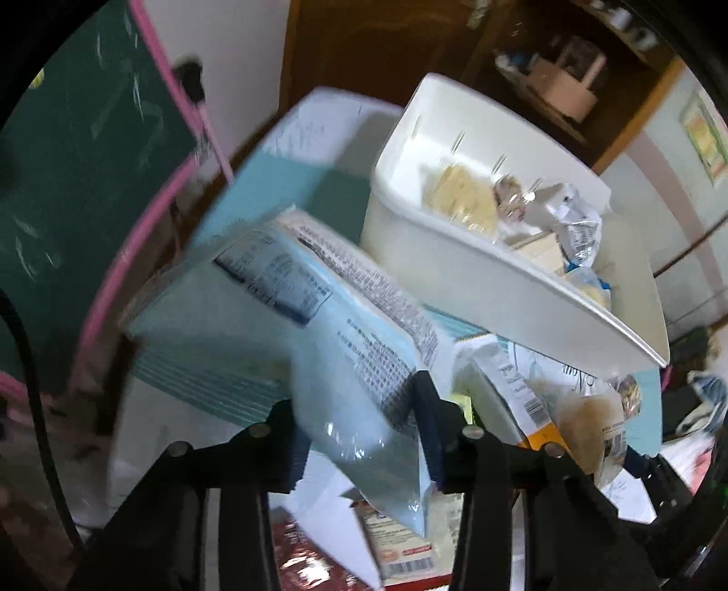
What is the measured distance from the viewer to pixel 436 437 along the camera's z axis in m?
0.08

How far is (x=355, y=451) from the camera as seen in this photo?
87 millimetres

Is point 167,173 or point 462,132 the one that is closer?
point 462,132

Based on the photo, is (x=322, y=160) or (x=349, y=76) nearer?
(x=322, y=160)

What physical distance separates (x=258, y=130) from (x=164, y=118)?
41.44 inches

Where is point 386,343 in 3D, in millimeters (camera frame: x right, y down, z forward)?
(10, 14, 112)

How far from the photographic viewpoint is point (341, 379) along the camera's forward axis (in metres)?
0.10

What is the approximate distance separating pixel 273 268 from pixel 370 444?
0.07 meters

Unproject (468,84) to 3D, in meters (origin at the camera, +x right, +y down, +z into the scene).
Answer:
(0.484, -1.011, 0.894)

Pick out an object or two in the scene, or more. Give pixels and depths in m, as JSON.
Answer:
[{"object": "big pale blue packet", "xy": [291, 318], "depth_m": 0.097}, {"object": "white bin", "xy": [464, 273], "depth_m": 0.142}]

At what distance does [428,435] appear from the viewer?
8.5cm

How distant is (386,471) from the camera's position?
0.295 feet

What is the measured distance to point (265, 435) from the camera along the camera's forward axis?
7.4 centimetres

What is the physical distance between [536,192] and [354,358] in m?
0.34

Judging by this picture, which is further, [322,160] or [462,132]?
[462,132]

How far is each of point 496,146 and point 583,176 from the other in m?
0.12

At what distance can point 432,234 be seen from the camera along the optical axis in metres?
0.12

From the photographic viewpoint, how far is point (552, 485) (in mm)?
49
